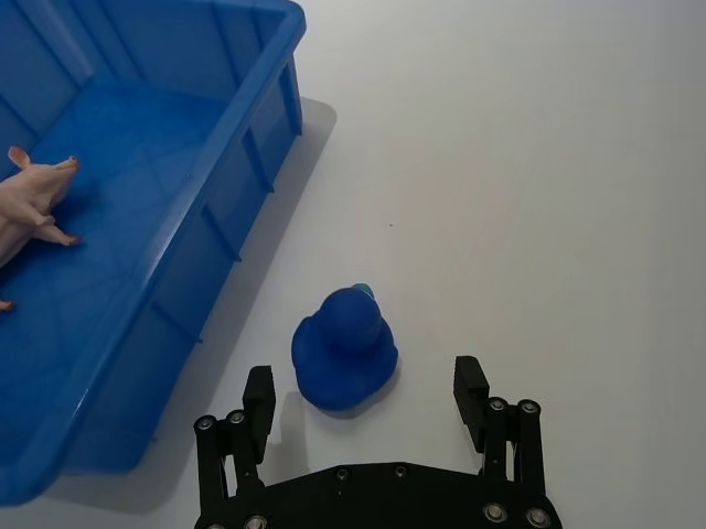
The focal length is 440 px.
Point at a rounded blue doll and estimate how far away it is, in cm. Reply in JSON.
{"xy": [344, 352], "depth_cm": 17.9}
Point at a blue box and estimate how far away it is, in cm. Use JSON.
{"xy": [170, 96], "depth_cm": 29.2}
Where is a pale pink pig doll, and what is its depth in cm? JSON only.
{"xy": [38, 187], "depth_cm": 22.9}
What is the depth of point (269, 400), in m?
0.160
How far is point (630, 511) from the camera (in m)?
0.177
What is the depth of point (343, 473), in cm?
11.2
